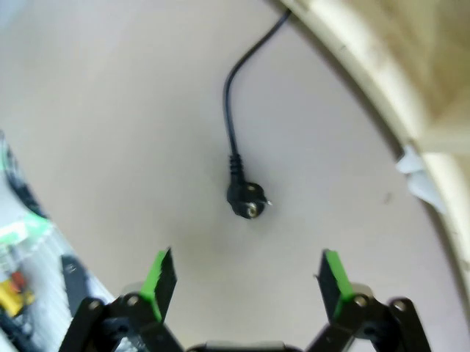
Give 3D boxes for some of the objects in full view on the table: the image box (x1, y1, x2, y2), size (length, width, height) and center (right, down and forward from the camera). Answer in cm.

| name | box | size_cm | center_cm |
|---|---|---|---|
| black power plug | [227, 154, 271, 219] | [6.2, 3.4, 3.9] | [0.6, 1.2, 27.5] |

